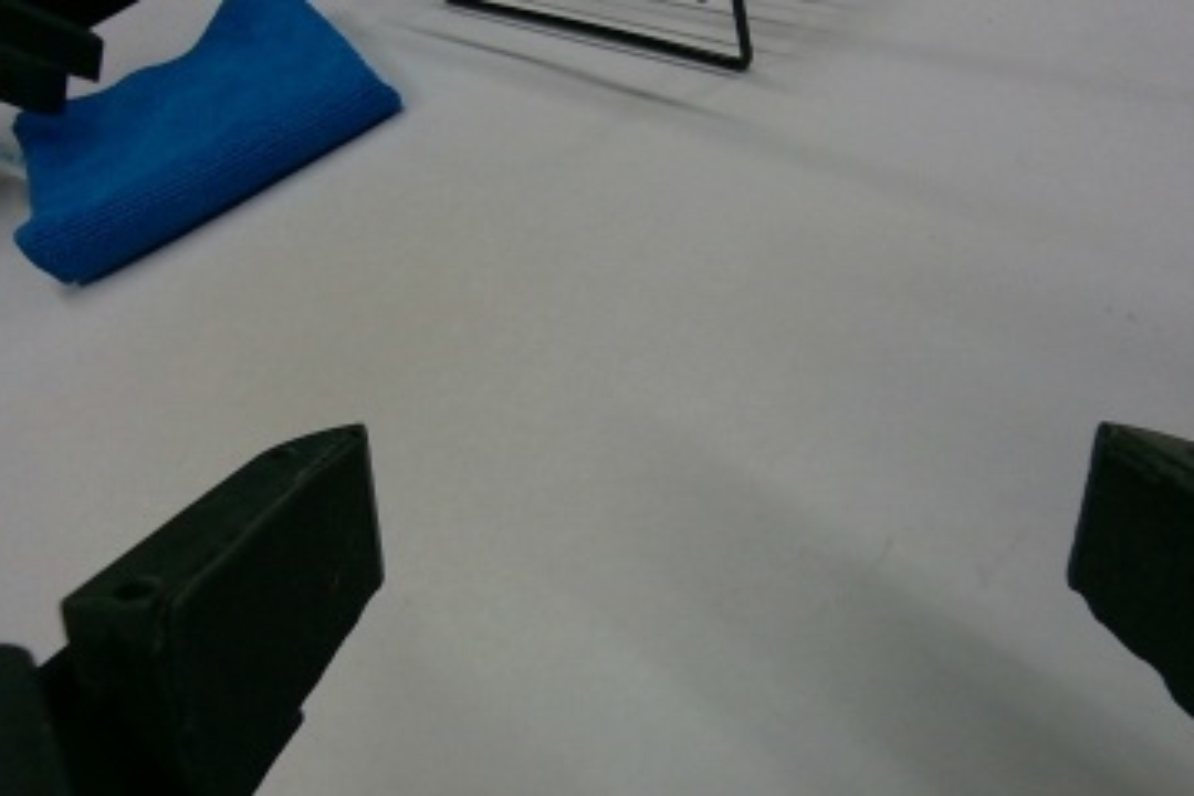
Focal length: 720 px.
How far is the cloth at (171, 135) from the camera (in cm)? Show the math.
Real size ≈ 14.3 cm
Endpoints: (31, 214), (344, 39)
Size in pixels = √((344 − 31)² + (214 − 39)²) = 359 px
Depth = focal length × real size / size in pixels = 720 × 14.3 / 359 = 28.7 cm
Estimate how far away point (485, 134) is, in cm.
28.0
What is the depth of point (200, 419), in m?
0.221
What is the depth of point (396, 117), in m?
0.307
